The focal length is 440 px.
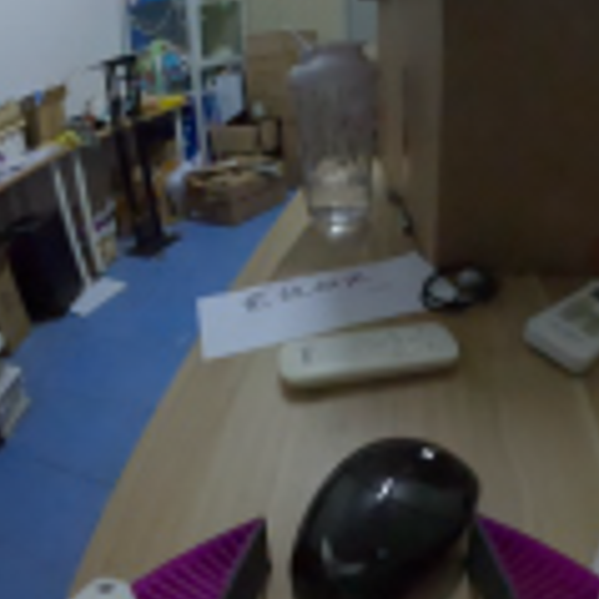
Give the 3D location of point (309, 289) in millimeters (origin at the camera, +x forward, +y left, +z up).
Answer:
(396, -9, 9)

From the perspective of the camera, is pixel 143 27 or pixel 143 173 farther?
pixel 143 27

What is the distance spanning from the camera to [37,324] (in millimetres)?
1923

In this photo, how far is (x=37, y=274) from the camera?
1.838 meters

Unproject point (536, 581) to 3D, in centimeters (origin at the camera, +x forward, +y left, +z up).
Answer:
(8.7, -6.2, -7.4)

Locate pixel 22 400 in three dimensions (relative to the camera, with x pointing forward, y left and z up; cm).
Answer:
(134.5, 103.1, -32.2)

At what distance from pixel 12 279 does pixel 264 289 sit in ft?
6.269

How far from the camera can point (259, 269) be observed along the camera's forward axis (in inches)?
17.50

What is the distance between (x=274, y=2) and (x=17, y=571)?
4194mm

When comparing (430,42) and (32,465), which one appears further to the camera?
(32,465)

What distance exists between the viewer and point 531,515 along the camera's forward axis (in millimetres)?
181

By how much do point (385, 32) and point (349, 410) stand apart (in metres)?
0.564

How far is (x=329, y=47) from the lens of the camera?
0.399 m

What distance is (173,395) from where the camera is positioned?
0.967 ft

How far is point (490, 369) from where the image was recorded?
0.923 ft

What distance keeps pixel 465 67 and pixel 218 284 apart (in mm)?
1797

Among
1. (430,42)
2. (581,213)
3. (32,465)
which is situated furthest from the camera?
(32,465)

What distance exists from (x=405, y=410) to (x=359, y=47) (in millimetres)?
366

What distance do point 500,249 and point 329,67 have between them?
24.5 centimetres

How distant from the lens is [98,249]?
2284mm

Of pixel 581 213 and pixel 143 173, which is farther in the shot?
pixel 143 173

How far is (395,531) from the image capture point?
0.146 metres

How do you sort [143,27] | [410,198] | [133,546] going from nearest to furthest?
1. [133,546]
2. [410,198]
3. [143,27]
